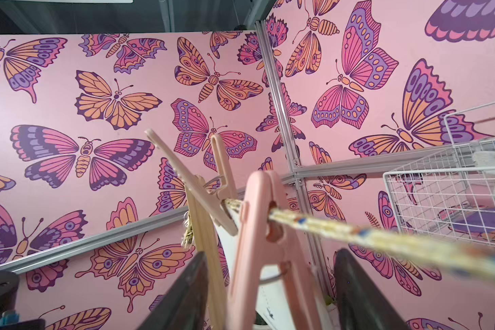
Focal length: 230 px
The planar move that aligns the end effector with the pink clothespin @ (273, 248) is 0.0 centimeters to the right and 2.1 centimeters up.
